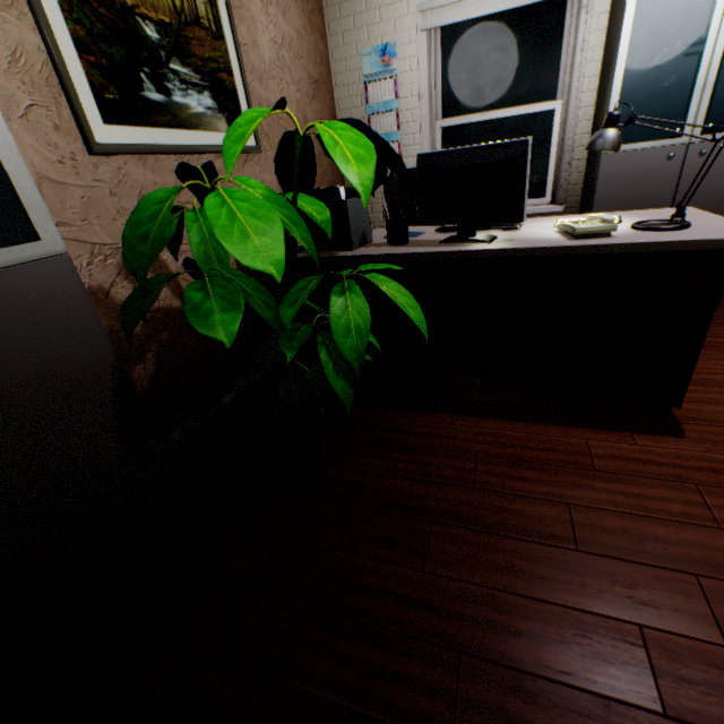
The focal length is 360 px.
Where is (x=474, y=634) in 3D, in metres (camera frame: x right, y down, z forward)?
(0.34, 0.82, 1.08)

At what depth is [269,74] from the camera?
2648 millimetres

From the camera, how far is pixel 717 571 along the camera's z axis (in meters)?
1.16

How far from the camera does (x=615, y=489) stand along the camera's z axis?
147 cm

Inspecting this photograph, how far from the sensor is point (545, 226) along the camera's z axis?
6.41 feet

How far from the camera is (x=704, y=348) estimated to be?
232cm

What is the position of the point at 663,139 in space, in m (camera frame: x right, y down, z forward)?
(2.20, -1.62, 2.64)

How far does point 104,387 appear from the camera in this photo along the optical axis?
3.58 feet

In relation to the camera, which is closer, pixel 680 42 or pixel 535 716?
pixel 535 716

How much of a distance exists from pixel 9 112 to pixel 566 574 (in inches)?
98.0

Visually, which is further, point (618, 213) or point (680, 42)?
point (680, 42)

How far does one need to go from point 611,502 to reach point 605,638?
53 centimetres

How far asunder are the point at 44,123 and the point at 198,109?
0.89 meters

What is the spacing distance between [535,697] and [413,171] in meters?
3.33

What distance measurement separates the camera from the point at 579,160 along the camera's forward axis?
3.27 m

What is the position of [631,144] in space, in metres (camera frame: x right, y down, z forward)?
(2.01, -1.62, 2.70)

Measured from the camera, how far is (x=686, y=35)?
7.77 ft

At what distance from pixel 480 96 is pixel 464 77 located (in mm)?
226

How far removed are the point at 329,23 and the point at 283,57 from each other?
105 centimetres

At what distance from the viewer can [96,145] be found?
59.9 inches

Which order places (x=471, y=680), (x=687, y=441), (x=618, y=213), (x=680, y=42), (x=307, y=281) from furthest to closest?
1. (x=680, y=42)
2. (x=618, y=213)
3. (x=687, y=441)
4. (x=307, y=281)
5. (x=471, y=680)

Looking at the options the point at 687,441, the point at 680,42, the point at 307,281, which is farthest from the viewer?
the point at 680,42
